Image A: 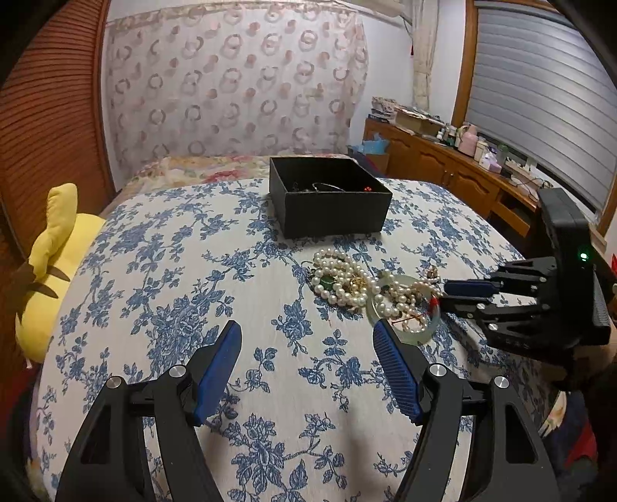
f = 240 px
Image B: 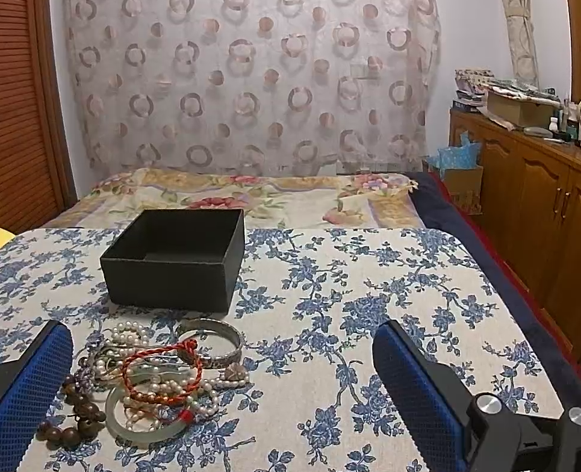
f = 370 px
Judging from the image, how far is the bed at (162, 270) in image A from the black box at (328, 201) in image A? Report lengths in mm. Looks like 188 mm.
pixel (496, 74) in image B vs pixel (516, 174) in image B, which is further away Pixel (496, 74) in image B.
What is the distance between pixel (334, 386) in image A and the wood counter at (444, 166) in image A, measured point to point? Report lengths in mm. That's roughly 1661 mm.
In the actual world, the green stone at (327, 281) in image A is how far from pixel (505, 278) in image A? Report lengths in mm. It's about 178 mm.
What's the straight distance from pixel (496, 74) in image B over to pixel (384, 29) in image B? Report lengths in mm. roughly 826 mm
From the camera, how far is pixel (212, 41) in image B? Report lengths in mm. Roughly 1922 mm.
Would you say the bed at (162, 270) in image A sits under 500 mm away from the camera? yep
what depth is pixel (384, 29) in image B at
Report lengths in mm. About 1897 mm.
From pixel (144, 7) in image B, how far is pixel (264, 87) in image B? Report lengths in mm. My estimate is 895 mm.
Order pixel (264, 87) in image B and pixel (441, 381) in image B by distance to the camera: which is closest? Pixel (441, 381) in image B is the nearer one.
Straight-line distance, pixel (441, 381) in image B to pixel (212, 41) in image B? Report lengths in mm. Roughly 2229 mm.
